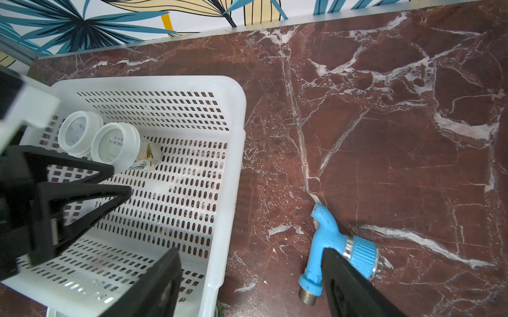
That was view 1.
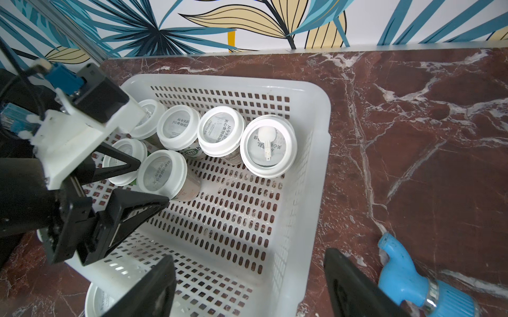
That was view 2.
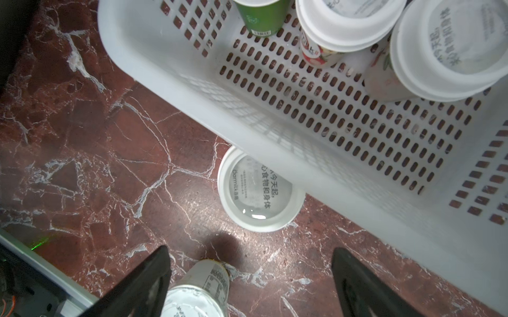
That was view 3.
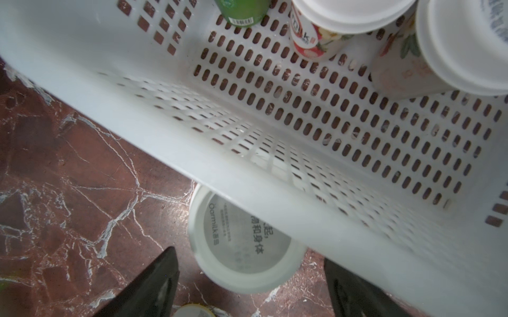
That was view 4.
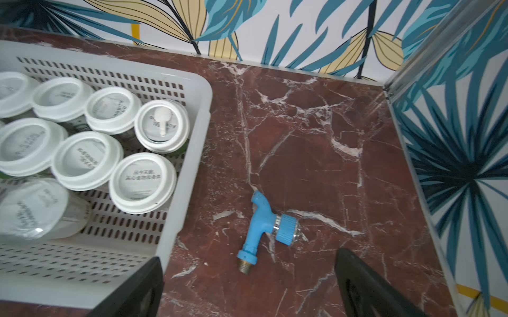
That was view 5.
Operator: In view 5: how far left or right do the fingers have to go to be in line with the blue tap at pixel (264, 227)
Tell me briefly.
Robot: Maybe 2.0 centimetres to the right.
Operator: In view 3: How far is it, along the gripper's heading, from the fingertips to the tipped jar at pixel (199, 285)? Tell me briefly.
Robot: The tipped jar at pixel (199, 285) is 3.8 centimetres ahead.
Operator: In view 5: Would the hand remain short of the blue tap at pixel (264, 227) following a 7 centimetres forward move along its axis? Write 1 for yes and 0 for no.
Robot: 1
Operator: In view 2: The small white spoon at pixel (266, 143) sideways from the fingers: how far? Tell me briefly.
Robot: Roughly 1.9 centimetres to the right for the small white spoon at pixel (266, 143).
